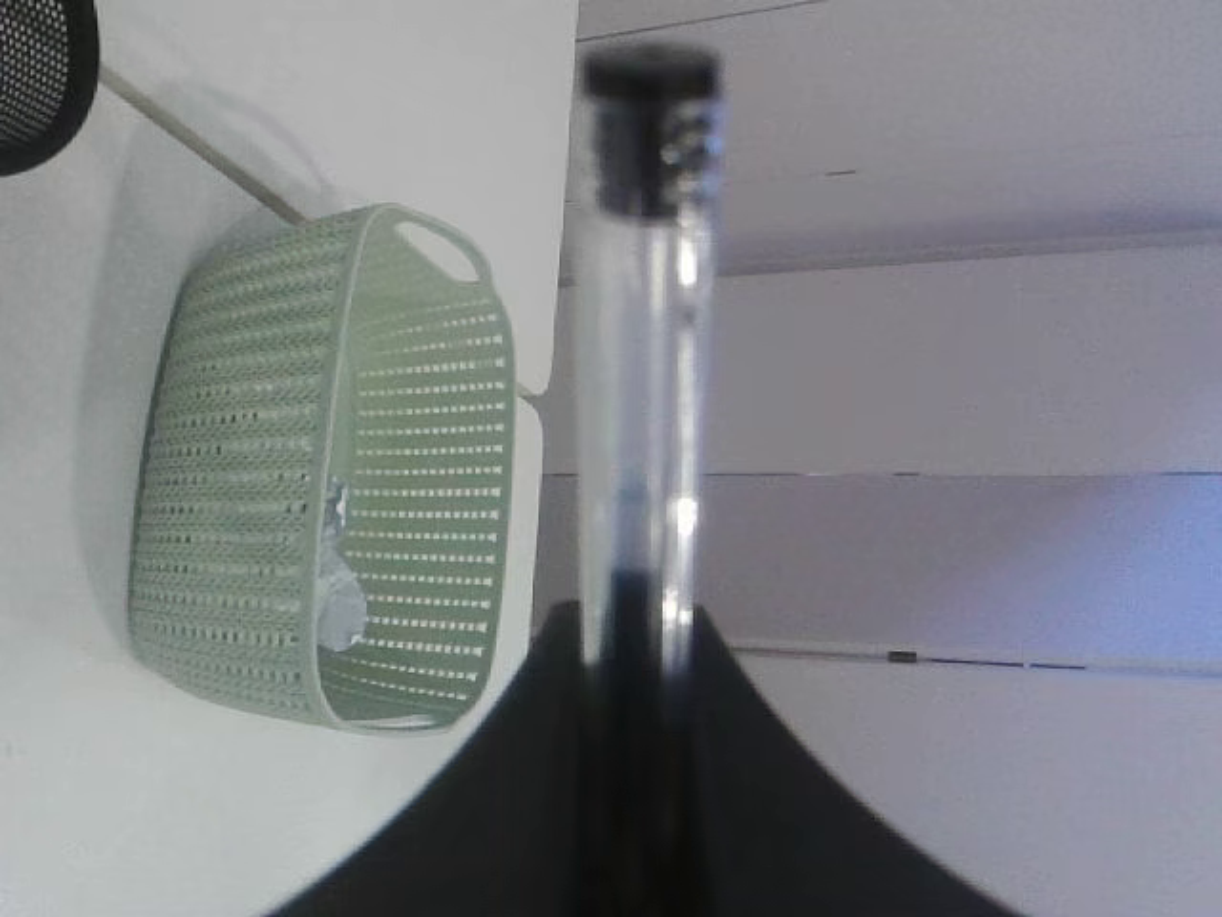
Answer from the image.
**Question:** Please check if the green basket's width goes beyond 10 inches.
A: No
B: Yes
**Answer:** A

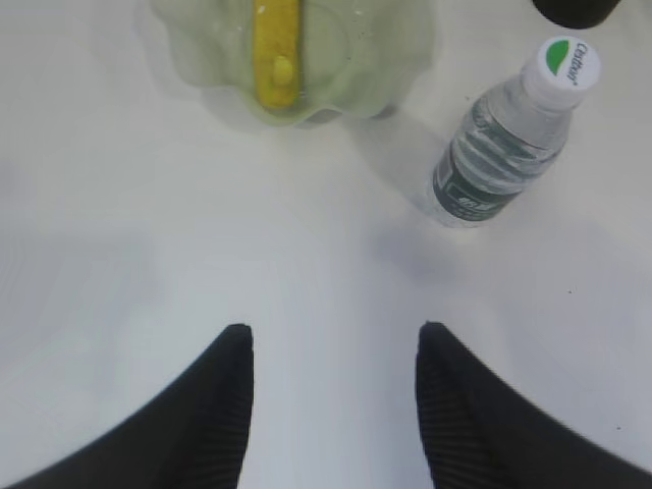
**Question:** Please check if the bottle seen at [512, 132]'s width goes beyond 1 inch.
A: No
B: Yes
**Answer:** B

